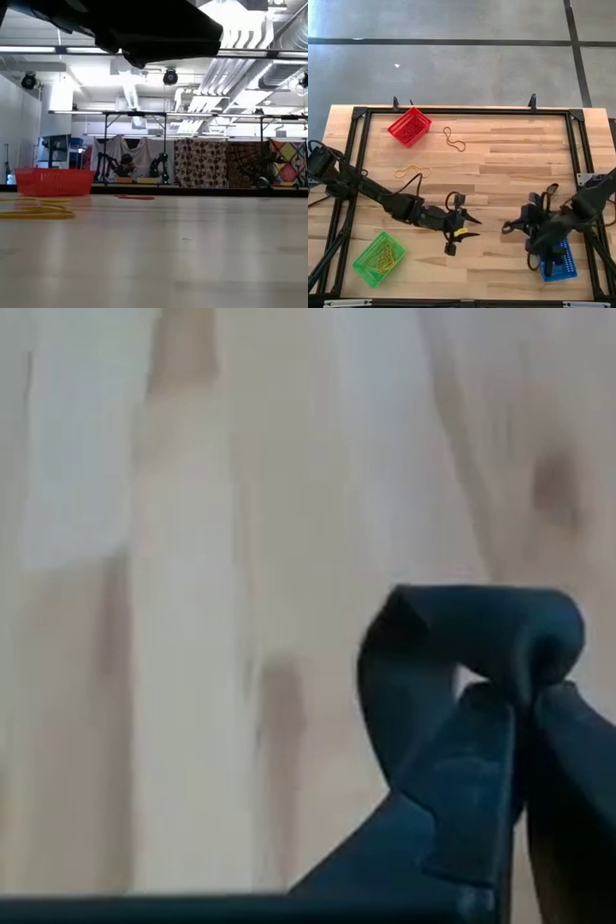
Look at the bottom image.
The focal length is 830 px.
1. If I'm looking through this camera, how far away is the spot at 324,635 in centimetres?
I'd say 28.0 cm.
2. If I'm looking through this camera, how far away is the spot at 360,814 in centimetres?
I'd say 25.2 cm.
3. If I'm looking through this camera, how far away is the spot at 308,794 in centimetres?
I'd say 26.0 cm.
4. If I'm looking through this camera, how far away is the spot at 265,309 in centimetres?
I'd say 35.1 cm.
